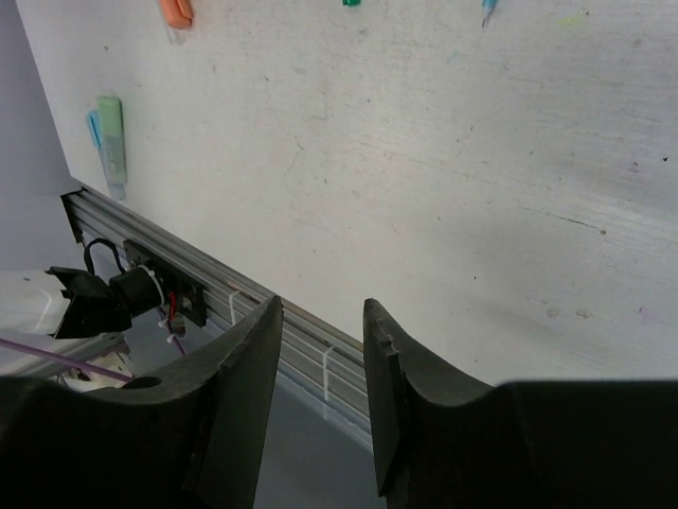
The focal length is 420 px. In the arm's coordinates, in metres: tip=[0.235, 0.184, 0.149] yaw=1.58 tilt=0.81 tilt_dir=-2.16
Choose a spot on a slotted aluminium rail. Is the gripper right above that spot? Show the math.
Slotted aluminium rail: pixel (306, 337)
Going straight down, the gripper lands at: (483, 210)
Gap right in the picture ≈ -0.160 m
Gap up in the picture ≈ -0.177 m
Picture right, in the arm's axes = (cos(yaw), sin(yaw)) = (cos(1.58), sin(1.58)) = (-0.009, 1.000)
Picture up, in the arm's axes = (-sin(yaw), cos(yaw)) = (-1.000, -0.009)
Move = gap right · picture right + gap up · picture up = -0.160 · (-0.009, 1.000) + (-0.177) · (-1.000, -0.009) = (0.178, -0.158) m
Goal = tip + move = (0.235, 0.184) + (0.178, -0.158) = (0.413, 0.026) m
Distance to move = √(0.178² + (-0.158)²) = 0.238 m
Lined up (within 0.02 m)? 0.238 ≥ 0.02, so no
